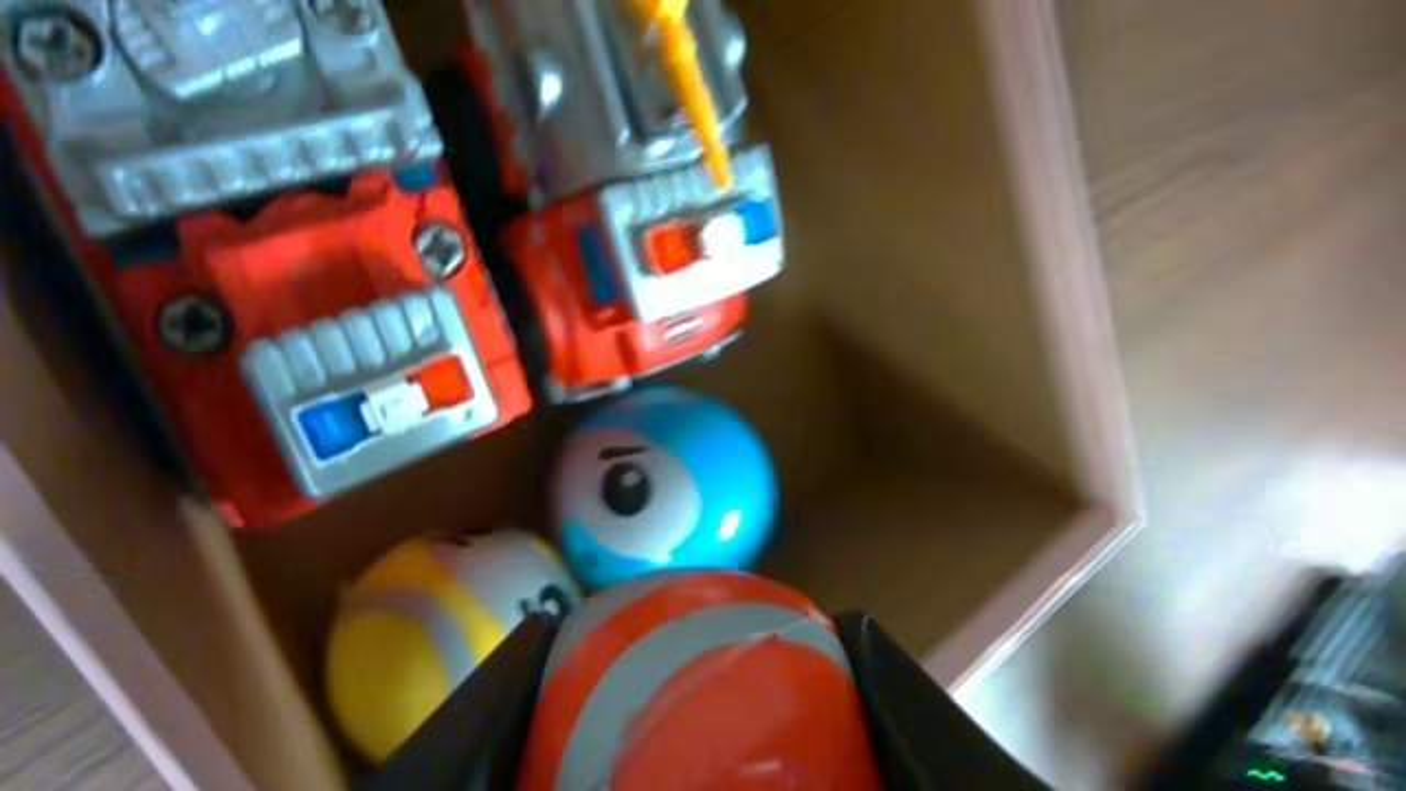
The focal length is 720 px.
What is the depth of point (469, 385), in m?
0.113
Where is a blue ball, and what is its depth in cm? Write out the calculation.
Pixel: (666, 475)
Endpoints: (557, 497), (772, 468)
Span in the image = √((772 - 557)² + (497 - 468)²) = 217 px
Physical span ≈ 5.9 cm
Distance from the camera = focal length · physical span / span in the image = 720 · 5.9 / 217 = 19.6 cm
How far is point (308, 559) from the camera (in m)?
0.177
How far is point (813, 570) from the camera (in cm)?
21.4
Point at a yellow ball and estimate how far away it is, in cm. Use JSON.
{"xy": [436, 603], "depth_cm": 16.2}
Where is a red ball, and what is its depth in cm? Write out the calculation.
Pixel: (699, 699)
Endpoints: (543, 681), (851, 681)
Span in the image = 851 - 543 = 308 px
Physical span ≈ 3.3 cm
Distance from the camera = focal length · physical span / span in the image = 720 · 3.3 / 308 = 7.7 cm
